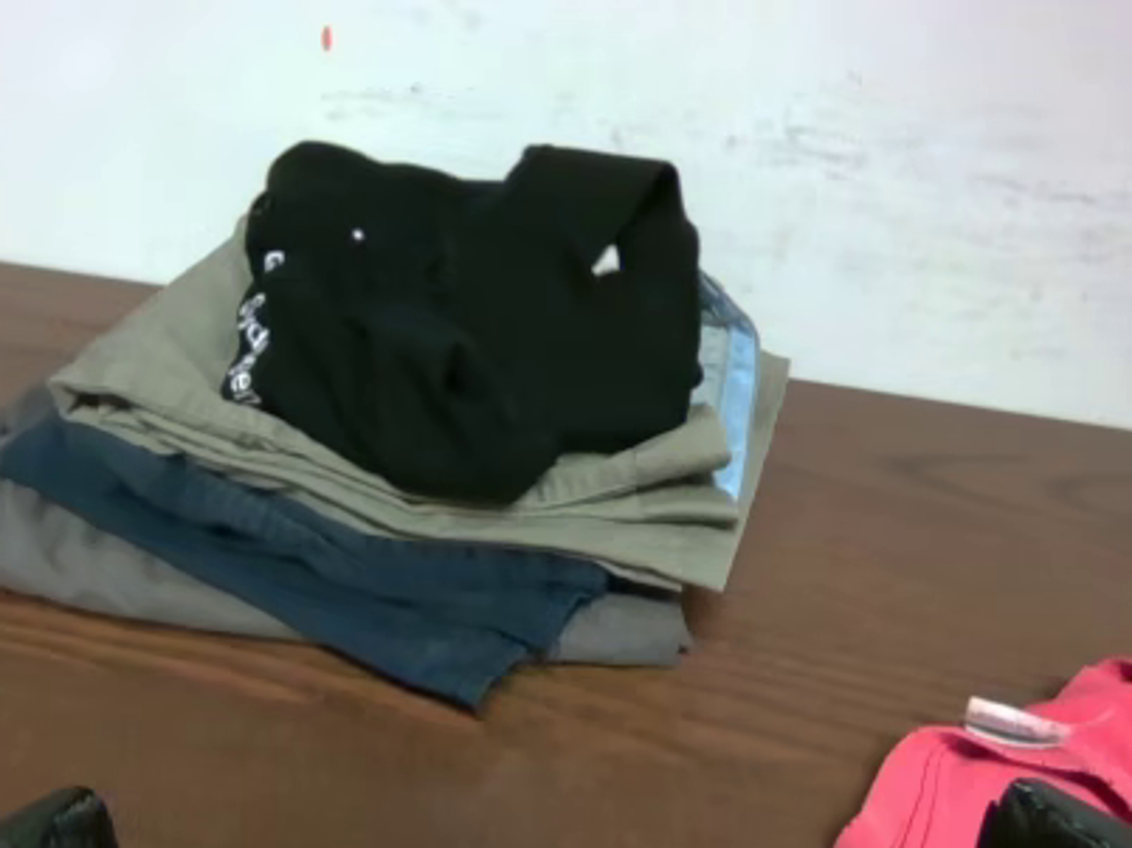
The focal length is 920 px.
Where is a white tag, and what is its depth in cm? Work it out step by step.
Pixel: (1001, 722)
Endpoints: (967, 712), (1061, 744)
Size in pixels = sqrt((1061 - 967)^2 + (744 - 712)^2) = 99 px
Physical size: about 3.4 cm
Distance from the camera = focal length * physical size / size in pixels = 920 * 3.4 / 99 = 31.6 cm
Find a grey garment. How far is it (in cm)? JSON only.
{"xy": [12, 545], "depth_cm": 33.9}
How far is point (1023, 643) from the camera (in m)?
0.396
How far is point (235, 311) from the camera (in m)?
0.393
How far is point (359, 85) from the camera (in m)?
0.535
